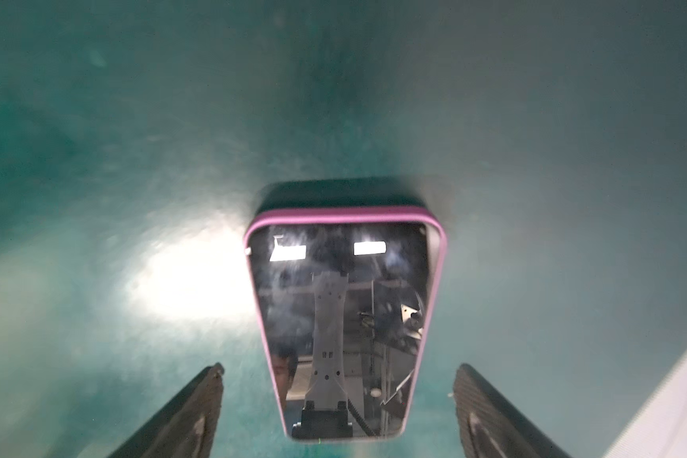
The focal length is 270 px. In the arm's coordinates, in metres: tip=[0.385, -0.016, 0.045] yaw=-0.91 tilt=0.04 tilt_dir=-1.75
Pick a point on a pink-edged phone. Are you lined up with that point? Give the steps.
Pink-edged phone: at (339, 320)
Going straight down, the gripper lands at: (333, 326)
Gap right in the picture ≈ 0.003 m
Gap up in the picture ≈ 0.003 m
Picture right, in the arm's axes = (cos(yaw), sin(yaw)) = (cos(-0.91), sin(-0.91)) = (0.614, -0.790)
Picture up, in the arm's axes = (-sin(yaw), cos(yaw)) = (0.790, 0.614)
Move = gap right × picture right + gap up × picture up = 0.003 × (0.614, -0.790) + 0.003 × (0.790, 0.614) = (0.004, -0.001) m
Target = tip + move = (0.385, -0.016) + (0.004, -0.001) = (0.389, -0.017) m
Length of the move = √(0.004² + (-0.001)²) = 0.004 m
Lined up (within 0.02 m)? 0.004 < 0.02, so yes
